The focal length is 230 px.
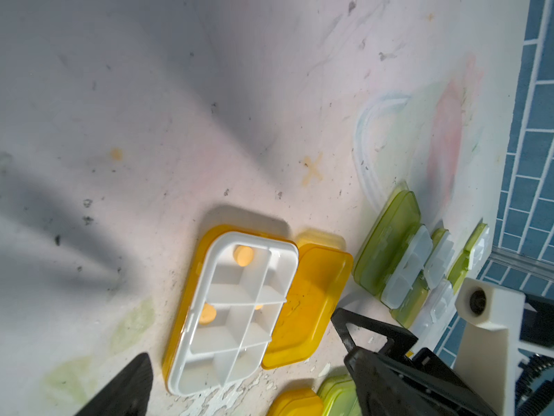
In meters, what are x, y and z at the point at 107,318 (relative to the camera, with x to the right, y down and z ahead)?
(-0.079, 0.048, 0.098)

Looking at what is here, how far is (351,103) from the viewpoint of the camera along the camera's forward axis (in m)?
0.16

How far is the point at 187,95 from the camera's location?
96 mm

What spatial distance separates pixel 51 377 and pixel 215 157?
11.8 cm

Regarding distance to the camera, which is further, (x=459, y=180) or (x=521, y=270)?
(x=521, y=270)

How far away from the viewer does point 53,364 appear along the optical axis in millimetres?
88

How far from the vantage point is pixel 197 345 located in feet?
0.42

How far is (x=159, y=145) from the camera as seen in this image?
0.09 meters

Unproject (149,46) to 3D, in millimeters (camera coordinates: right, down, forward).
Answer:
(-47, -55, 84)

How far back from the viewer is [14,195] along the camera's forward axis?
0.226 ft

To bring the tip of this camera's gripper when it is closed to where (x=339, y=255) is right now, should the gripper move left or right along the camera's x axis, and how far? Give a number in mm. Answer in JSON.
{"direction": "right", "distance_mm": 62}

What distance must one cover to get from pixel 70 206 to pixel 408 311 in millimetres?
438

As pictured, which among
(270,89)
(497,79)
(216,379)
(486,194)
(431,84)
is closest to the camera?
(270,89)

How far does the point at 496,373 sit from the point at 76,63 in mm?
250

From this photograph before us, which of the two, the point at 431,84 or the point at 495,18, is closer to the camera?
the point at 431,84

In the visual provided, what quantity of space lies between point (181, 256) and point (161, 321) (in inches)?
1.42

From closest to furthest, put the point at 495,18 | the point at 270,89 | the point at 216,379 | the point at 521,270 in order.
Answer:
the point at 270,89 → the point at 216,379 → the point at 495,18 → the point at 521,270

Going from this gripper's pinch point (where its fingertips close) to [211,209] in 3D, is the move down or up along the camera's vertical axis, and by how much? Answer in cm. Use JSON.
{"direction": "up", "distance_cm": 5.5}

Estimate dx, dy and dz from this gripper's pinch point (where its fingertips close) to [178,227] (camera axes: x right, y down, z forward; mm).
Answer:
(-39, -47, 17)

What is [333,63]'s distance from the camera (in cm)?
14.3

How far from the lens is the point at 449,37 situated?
0.22 metres

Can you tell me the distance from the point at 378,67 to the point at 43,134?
18.8 centimetres

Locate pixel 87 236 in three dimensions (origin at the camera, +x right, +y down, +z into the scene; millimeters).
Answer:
(-76, 10, 85)

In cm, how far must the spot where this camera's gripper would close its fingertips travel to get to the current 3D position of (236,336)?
5.5

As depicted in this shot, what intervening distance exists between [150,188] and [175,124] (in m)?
0.03

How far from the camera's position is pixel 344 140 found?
170 millimetres
